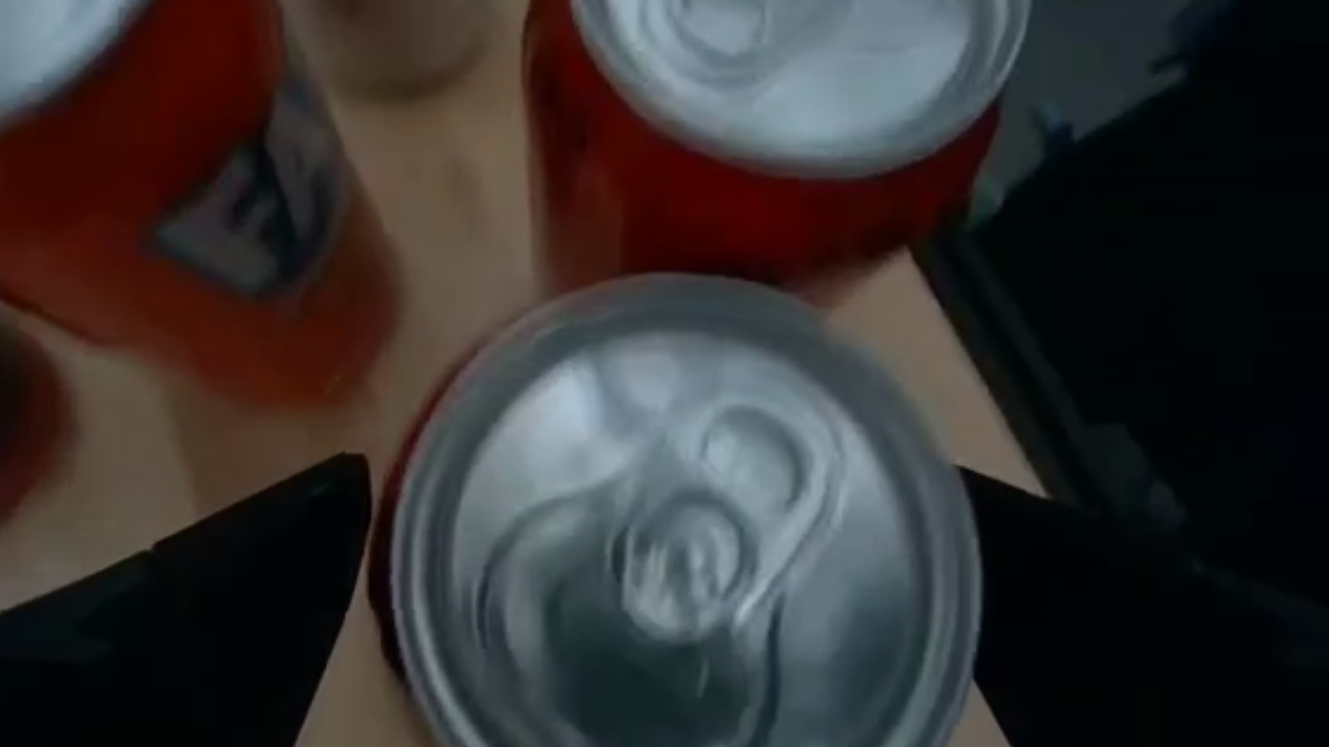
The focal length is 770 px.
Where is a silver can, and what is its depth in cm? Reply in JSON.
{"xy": [684, 537], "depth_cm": 7.1}
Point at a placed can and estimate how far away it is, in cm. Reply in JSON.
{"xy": [769, 69], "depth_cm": 8.8}
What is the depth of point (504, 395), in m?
0.076
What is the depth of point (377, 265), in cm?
18.9
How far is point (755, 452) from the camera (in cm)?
7.3
